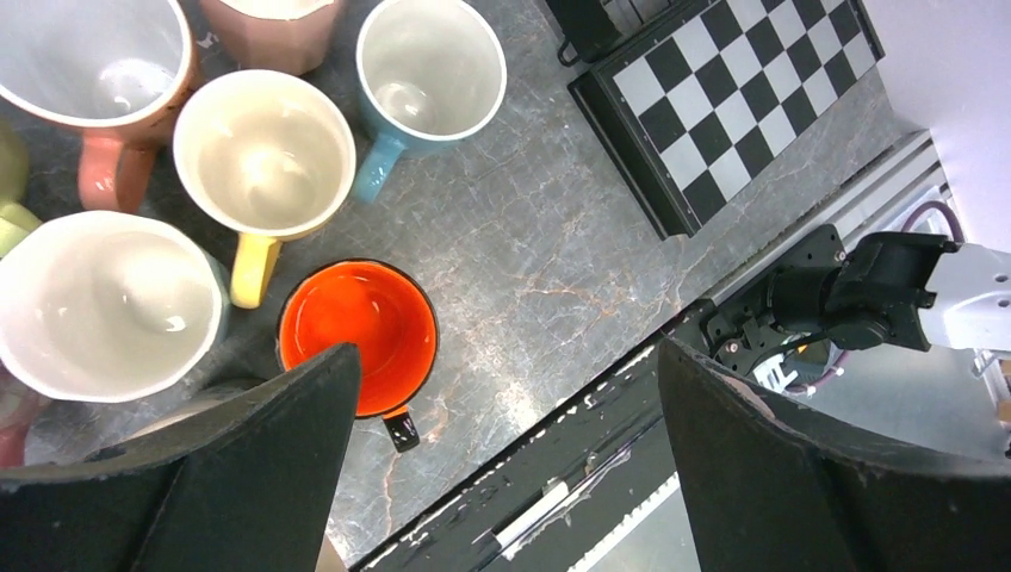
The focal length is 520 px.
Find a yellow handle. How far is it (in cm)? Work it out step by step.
Pixel: (258, 253)
Opposite edges: (246, 308), (261, 236)
Apparent span = √((261 - 246)² + (308 - 236)²) = 74 px
Actual span ≈ 3.8 cm
Distance from the camera = focal length × actual span / apparent span = 520 × 3.8 / 74 = 26.7 cm
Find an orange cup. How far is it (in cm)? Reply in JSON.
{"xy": [359, 304], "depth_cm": 33.1}
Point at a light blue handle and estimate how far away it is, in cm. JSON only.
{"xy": [388, 148], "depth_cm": 28.5}
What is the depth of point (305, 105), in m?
0.265
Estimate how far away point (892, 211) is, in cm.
58.2
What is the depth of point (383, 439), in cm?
37.1
